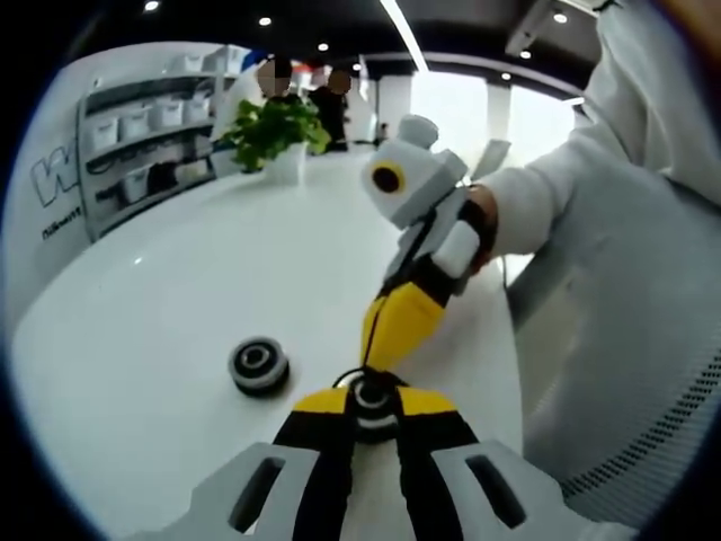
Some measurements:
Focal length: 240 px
Does the point at (276, 269) or the point at (444, 386) sit farther from the camera?
the point at (276, 269)
The held wheel at pixel (373, 391) to the point at (234, 448), how far?
9.4 centimeters
Where along the depth axis is the free wheel at pixel (258, 366), counting from the camera?
13.0 centimeters
What's the length of the vector from the point at (246, 389) to the point at (176, 238)?
42.2 centimeters
Distance of the held wheel at pixel (373, 391) from the lens?
12.0 centimeters
Are the camera and the point at (166, 247) separated by more than 10 centimeters? Yes or no?
yes
Distance of the point at (176, 238) from the lens?
36.6 centimeters
